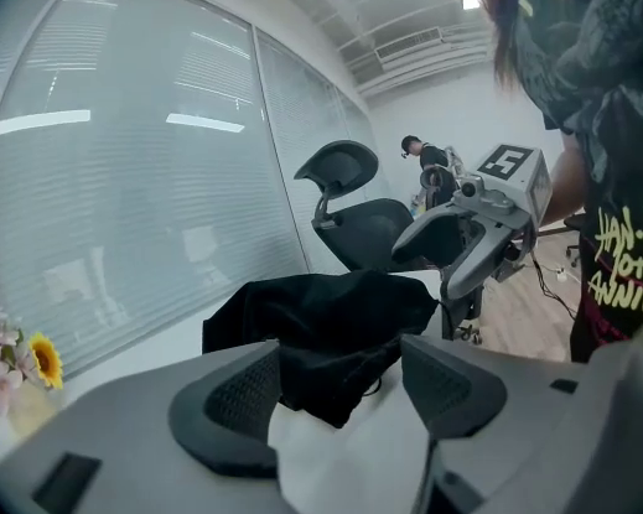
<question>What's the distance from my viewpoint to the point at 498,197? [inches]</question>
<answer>Relative to the camera, the point at 498,197 sits at a depth of 5.5 inches.</answer>
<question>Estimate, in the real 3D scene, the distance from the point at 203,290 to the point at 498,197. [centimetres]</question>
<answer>A straight line from the point at 203,290 to the point at 498,197 would be 72.3 centimetres long.</answer>
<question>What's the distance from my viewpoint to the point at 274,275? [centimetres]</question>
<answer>Relative to the camera, the point at 274,275 sits at a depth of 80.0 centimetres.</answer>
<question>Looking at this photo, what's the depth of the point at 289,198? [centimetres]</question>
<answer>Relative to the camera, the point at 289,198 sits at a depth of 89.4 centimetres.</answer>
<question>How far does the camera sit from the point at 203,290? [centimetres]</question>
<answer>From where the picture was taken, the point at 203,290 is about 55.7 centimetres away.</answer>
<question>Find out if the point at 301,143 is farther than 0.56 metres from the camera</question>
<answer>Yes</answer>
